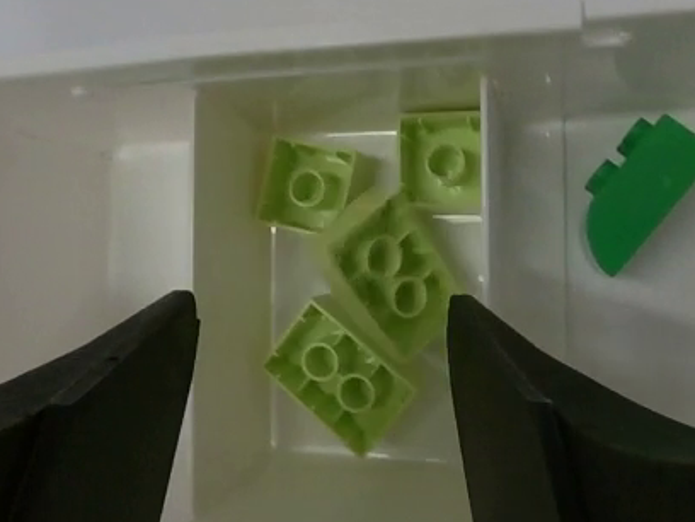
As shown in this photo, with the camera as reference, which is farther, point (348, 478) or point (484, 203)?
point (348, 478)

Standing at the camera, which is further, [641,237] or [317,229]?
[317,229]

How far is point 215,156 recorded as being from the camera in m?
0.209

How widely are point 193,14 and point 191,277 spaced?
0.132 m

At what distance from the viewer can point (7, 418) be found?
0.080m

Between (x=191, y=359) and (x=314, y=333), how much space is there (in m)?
0.089

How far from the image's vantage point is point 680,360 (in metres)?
0.220

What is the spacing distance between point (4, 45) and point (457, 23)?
24.3cm

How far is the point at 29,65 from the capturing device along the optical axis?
0.185 metres

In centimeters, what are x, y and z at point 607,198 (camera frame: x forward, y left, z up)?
(19.7, -7.7, 1.9)

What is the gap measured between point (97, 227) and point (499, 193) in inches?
6.50

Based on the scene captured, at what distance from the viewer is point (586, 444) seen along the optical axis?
6.9 centimetres

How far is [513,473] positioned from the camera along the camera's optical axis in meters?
0.092

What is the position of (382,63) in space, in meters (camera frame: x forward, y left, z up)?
(0.172, -0.009, 0.051)

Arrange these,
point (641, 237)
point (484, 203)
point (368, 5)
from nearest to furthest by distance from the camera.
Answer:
point (484, 203)
point (641, 237)
point (368, 5)

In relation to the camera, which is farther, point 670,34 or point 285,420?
point 285,420

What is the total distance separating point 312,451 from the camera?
25.5 cm

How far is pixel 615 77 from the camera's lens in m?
0.180

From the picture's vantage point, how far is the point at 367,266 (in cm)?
22.2

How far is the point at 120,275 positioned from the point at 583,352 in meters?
0.185

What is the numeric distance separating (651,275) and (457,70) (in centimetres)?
10.2

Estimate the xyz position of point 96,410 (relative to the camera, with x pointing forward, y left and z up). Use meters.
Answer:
(0.094, 0.035, -0.021)

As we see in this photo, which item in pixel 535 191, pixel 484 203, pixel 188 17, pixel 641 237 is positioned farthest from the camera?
pixel 188 17
